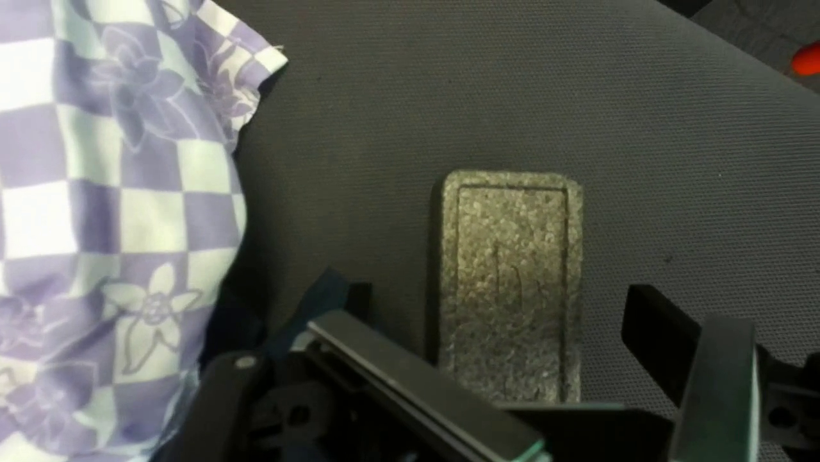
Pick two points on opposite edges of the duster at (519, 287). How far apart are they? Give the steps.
Physical size: about 4.9 cm
Opposite edges: (438, 286), (579, 288)
Size in the image = sqrt((579 - 438)^2 + (288 - 286)^2) = 141 px
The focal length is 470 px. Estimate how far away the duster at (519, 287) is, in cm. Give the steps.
Depth = focal length * physical size / size in the image = 470 * 4.9 / 141 = 16.3 cm
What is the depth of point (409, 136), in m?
0.191
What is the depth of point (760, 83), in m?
0.193
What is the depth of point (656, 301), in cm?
14.7
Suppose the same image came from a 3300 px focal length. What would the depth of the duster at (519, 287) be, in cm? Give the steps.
Depth = focal length * physical size / size in the image = 3300 * 4.9 / 141 = 114.7 cm
